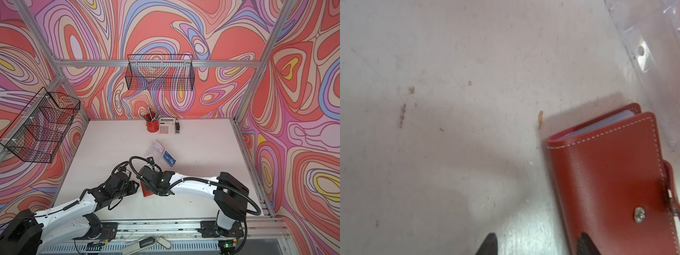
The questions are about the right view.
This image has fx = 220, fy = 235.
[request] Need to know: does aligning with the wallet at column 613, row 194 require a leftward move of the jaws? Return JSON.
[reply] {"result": false}
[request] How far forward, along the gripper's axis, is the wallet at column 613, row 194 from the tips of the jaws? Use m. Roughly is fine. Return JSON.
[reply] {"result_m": 0.03}
